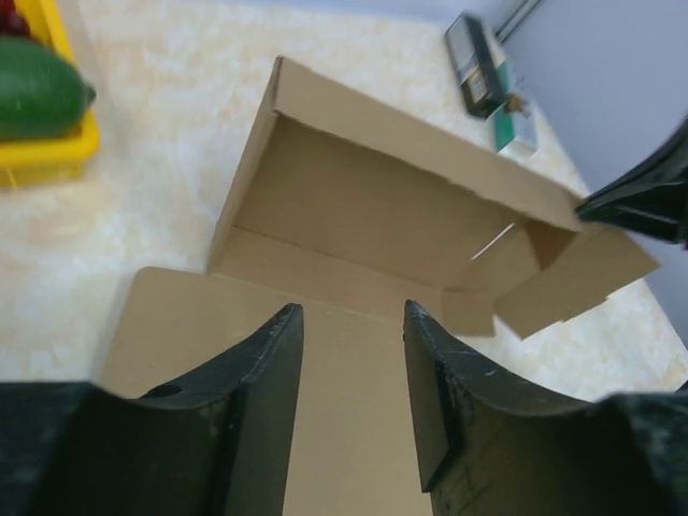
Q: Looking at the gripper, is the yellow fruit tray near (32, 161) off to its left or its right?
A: left
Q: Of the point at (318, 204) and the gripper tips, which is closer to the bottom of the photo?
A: the gripper tips
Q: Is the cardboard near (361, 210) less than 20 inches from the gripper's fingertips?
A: yes
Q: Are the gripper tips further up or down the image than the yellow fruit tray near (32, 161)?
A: down
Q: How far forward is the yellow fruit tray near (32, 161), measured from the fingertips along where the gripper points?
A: 16.2 centimeters
